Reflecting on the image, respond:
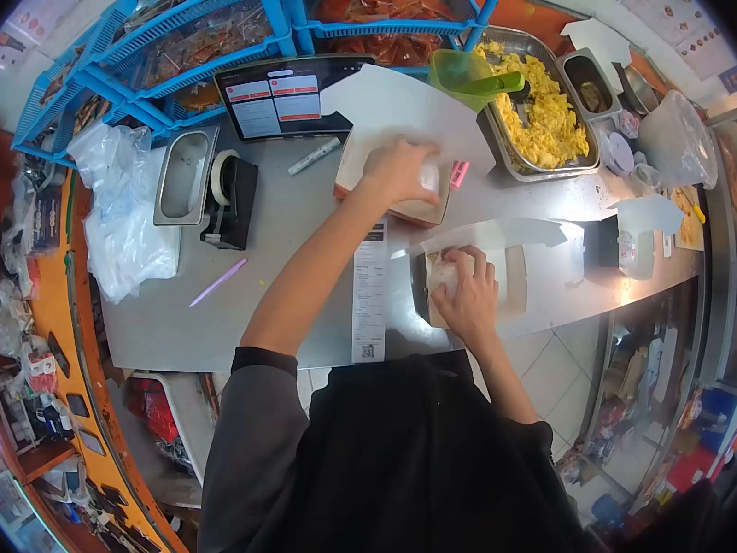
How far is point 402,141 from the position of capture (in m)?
0.358

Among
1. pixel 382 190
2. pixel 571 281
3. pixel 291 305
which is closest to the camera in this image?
pixel 291 305

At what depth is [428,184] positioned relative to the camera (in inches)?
16.51

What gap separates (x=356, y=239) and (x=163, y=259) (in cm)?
38.7

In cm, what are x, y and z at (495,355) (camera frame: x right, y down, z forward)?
(17.9, 11.0, 36.1)

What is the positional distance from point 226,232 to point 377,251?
256 millimetres

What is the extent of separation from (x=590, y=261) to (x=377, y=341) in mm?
493

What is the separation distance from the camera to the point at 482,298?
39.4cm

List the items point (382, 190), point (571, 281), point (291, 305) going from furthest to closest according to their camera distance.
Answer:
point (571, 281)
point (382, 190)
point (291, 305)

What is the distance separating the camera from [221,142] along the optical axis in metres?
0.452

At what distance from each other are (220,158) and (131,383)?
130.4 cm

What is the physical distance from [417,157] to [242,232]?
318 mm

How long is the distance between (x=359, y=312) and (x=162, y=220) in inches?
14.61

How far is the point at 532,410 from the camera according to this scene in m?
0.323

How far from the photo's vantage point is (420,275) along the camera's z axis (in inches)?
18.65

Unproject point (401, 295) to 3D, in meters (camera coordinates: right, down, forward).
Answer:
(0.055, 0.032, 0.473)

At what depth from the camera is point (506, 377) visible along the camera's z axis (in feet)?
1.126

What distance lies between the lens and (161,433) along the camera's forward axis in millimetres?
898

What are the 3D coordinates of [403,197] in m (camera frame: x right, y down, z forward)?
(0.045, -0.100, 0.351)

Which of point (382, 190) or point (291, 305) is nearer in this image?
point (291, 305)

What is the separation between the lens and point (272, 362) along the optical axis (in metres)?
0.294

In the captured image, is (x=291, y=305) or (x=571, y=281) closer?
(x=291, y=305)
